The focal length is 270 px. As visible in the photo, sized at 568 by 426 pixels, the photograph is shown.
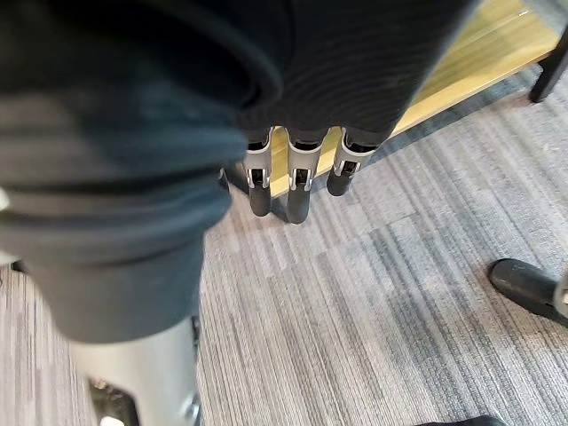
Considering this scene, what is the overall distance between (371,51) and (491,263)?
22.25 inches

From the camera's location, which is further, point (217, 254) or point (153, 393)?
point (217, 254)

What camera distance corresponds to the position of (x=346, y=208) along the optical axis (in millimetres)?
596

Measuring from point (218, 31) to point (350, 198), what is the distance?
586 millimetres

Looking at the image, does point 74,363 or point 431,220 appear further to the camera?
point 74,363

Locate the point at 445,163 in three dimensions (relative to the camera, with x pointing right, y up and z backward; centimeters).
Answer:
(33.9, 11.6, -54.0)

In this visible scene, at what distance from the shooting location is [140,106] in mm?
40

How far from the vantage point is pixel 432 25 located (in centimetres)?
5.1

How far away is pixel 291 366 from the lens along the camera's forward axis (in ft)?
1.86

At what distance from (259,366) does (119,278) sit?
62.5cm

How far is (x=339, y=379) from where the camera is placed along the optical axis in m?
0.52

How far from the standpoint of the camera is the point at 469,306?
0.47 m

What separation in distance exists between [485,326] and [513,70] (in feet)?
1.39

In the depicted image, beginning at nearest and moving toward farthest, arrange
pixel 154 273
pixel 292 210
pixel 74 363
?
pixel 154 273
pixel 292 210
pixel 74 363

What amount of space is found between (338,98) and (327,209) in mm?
554

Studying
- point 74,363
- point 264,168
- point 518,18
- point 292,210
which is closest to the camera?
point 264,168

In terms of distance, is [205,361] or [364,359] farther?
[205,361]

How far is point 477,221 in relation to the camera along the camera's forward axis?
49.7 centimetres

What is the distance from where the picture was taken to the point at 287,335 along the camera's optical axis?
23.00 inches

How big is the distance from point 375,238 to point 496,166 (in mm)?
255

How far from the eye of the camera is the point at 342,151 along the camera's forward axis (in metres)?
0.13

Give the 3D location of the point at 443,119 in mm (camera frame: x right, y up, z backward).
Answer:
(348, 212, -558)

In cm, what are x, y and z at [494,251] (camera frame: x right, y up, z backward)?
(39.0, -5.4, -47.7)
